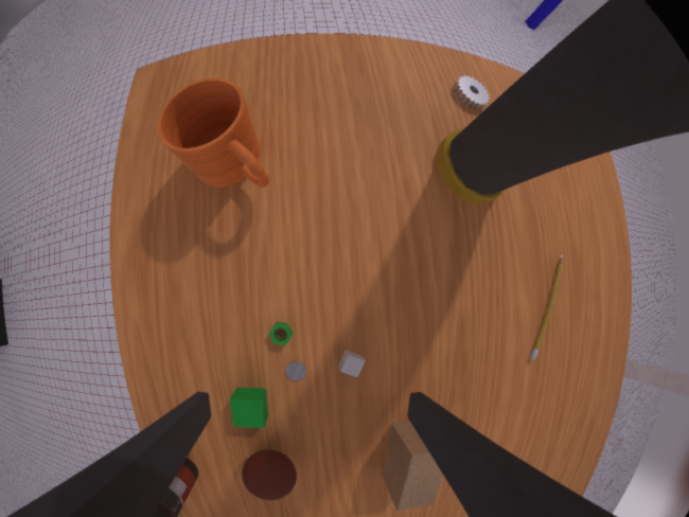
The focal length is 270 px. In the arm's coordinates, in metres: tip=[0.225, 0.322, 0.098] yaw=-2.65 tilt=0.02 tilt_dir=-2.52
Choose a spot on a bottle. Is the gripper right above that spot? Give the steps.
Bottle: at (168, 509)
Where the gripper would land: (307, 349)
Offset right in the image ≈ -0.137 m
Offset up in the image ≈ -0.152 m
Image right, in the arm's axes = (cos(yaw), sin(yaw)) = (cos(-2.65), sin(-2.65)) = (-0.882, -0.472)
Image up, in the arm's axes = (-sin(yaw), cos(yaw)) = (0.472, -0.882)
Move = offset right × image right + offset up × image up = -0.137 × (-0.882, -0.472) + (-0.152) × (0.472, -0.882) = (0.049, 0.199) m
Goal = tip + move = (0.225, 0.322) + (0.049, 0.199) = (0.274, 0.521) m
Distance to move = √(0.049² + 0.199²) = 0.205 m
Lined up (within 0.02 m)? 0.205 ≥ 0.02, so no
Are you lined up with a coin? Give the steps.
Coin: at (296, 371)
Where the gripper would land: (307, 349)
Offset right in the image ≈ -0.011 m
Offset up in the image ≈ -0.021 m
Image right, in the arm's axes = (cos(yaw), sin(yaw)) = (cos(-2.65), sin(-2.65)) = (-0.882, -0.472)
Image up, in the arm's axes = (-sin(yaw), cos(yaw)) = (0.472, -0.882)
Move = offset right × image right + offset up × image up = -0.011 × (-0.882, -0.472) + (-0.021) × (0.472, -0.882) = (0.000, 0.024) m
Goal = tip + move = (0.225, 0.322) + (0.000, 0.024) = (0.225, 0.346) m
Distance to move = √(0.000² + 0.024²) = 0.024 m
Lined up (within 0.02 m)? 0.024 ≥ 0.02, so no
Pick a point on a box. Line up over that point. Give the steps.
Box: at (410, 469)
Where the gripper would land: (307, 349)
Offset right in the image ≈ 0.093 m
Offset up in the image ≈ -0.104 m
Image right, in the arm's axes = (cos(yaw), sin(yaw)) = (cos(-2.65), sin(-2.65)) = (-0.882, -0.472)
Image up, in the arm's axes = (-sin(yaw), cos(yaw)) = (0.472, -0.882)
Move = offset right × image right + offset up × image up = 0.093 × (-0.882, -0.472) + (-0.104) × (0.472, -0.882) = (-0.131, 0.048) m
Goal = tip + move = (0.225, 0.322) + (-0.131, 0.048) = (0.094, 0.370) m
Distance to move = √((-0.131)² + 0.048²) = 0.140 m
Lined up already (within 0.02 m)? 0.140 ≥ 0.02, so no
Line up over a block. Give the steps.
Block: at (249, 407)
Where the gripper would land: (307, 349)
Offset right in the image ≈ -0.053 m
Offset up in the image ≈ -0.049 m
Image right, in the arm's axes = (cos(yaw), sin(yaw)) = (cos(-2.65), sin(-2.65)) = (-0.882, -0.472)
Image up, in the arm's axes = (-sin(yaw), cos(yaw)) = (0.472, -0.882)
Move = offset right × image right + offset up × image up = -0.053 × (-0.882, -0.472) + (-0.049) × (0.472, -0.882) = (0.024, 0.068) m
Goal = tip + move = (0.225, 0.322) + (0.024, 0.068) = (0.249, 0.390) m
Distance to move = √(0.024² + 0.068²) = 0.072 m
Lined up already (within 0.02 m)? 0.072 ≥ 0.02, so no
